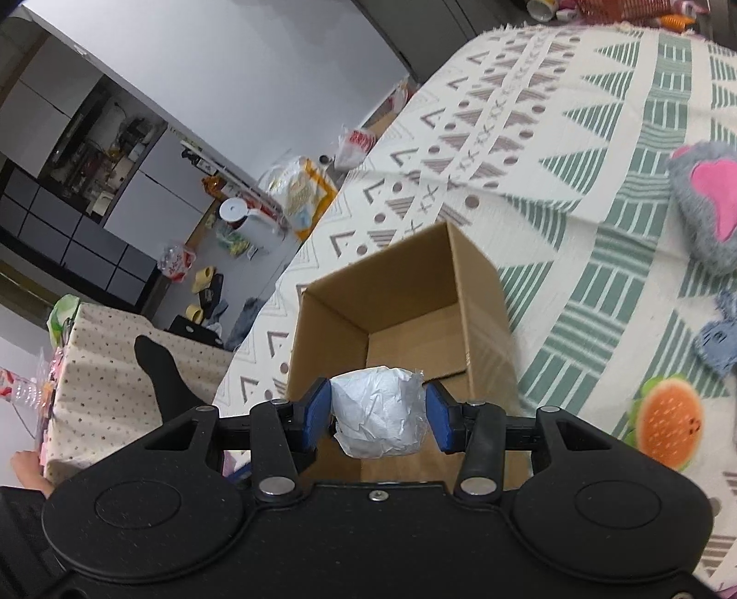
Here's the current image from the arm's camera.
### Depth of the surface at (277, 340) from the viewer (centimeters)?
approximately 45.3 centimeters

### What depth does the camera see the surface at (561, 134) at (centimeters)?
approximately 30.7 centimeters

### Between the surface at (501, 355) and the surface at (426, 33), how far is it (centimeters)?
approximately 146.0 centimeters

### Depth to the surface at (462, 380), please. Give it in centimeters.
approximately 26.9 centimeters

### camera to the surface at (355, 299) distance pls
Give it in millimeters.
approximately 312 millimeters

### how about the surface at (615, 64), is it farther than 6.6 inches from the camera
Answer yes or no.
yes

